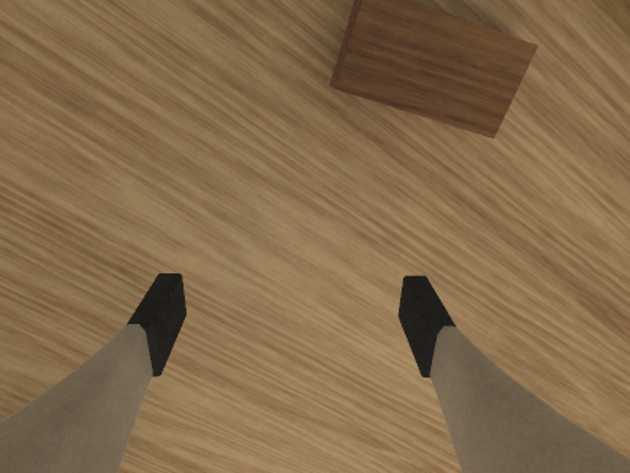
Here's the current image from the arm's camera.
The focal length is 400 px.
Which lies at a shorter distance from the camera: the block @ (429, 62) or the point at (341, 180)? -> block @ (429, 62)
From this vantage point, how far off is the point at (54, 28), in millimeters? -> 179
How far apart are the block @ (429, 62) and the point at (405, 148) in real space, point to point, in millimeters? -> 50
Depth reading at the point at (580, 407), in millimeters? -> 308
